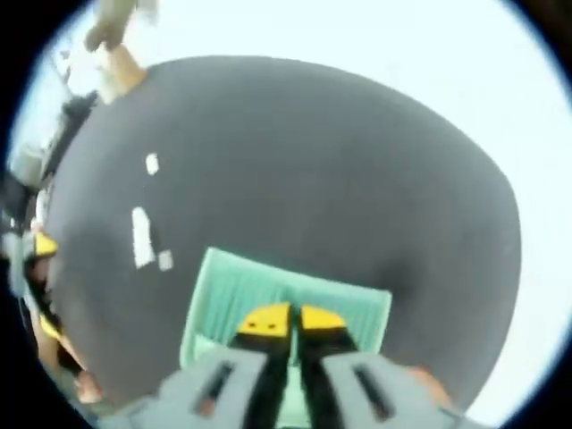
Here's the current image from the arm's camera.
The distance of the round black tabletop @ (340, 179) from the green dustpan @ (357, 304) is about 10.3 cm.
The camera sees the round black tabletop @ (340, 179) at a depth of 15.8 cm.
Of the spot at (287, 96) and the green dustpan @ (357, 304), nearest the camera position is the green dustpan @ (357, 304).
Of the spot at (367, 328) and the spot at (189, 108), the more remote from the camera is the spot at (189, 108).
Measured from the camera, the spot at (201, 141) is 17.3 cm away.
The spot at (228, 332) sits 10.5 cm from the camera.
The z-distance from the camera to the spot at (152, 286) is 12.4 cm.
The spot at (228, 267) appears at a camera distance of 12.1 cm.
